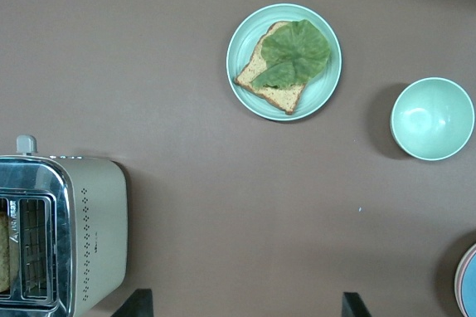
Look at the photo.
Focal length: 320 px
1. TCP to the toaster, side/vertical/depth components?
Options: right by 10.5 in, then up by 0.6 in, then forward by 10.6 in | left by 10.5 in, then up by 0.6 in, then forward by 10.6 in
left by 10.5 in, then up by 0.6 in, then forward by 10.6 in
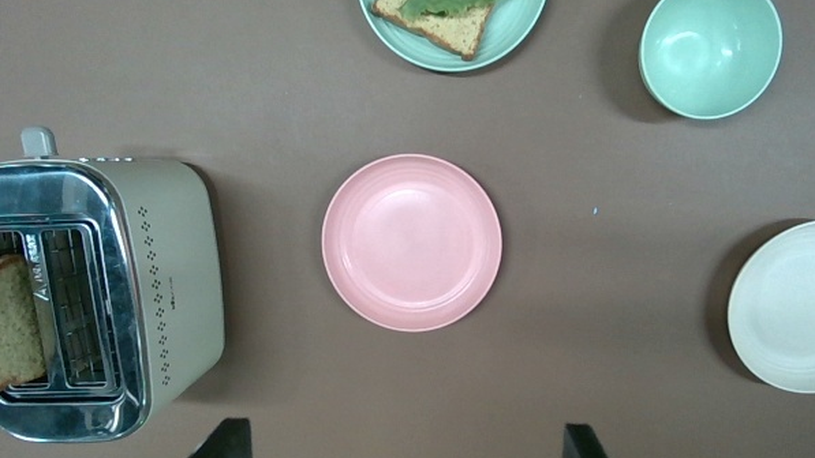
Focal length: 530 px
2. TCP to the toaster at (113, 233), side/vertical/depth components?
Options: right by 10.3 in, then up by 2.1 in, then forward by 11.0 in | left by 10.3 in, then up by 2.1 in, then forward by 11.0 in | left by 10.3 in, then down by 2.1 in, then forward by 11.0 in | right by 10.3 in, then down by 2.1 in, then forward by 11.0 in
left by 10.3 in, then up by 2.1 in, then forward by 11.0 in
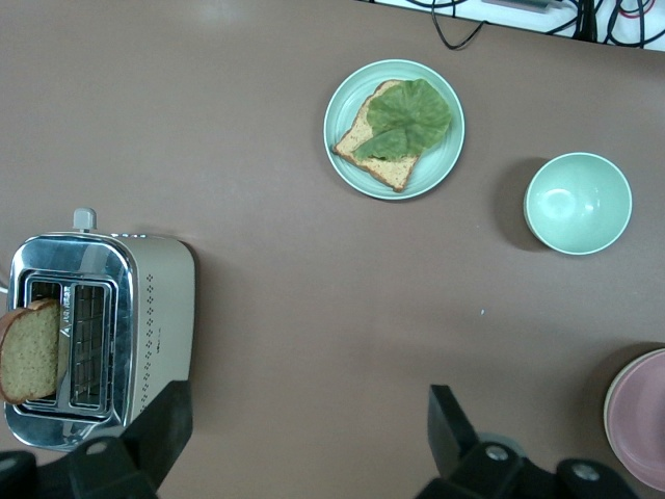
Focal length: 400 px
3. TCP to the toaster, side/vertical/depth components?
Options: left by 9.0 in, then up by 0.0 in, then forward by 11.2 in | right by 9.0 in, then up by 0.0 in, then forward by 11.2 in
left by 9.0 in, then up by 0.0 in, then forward by 11.2 in
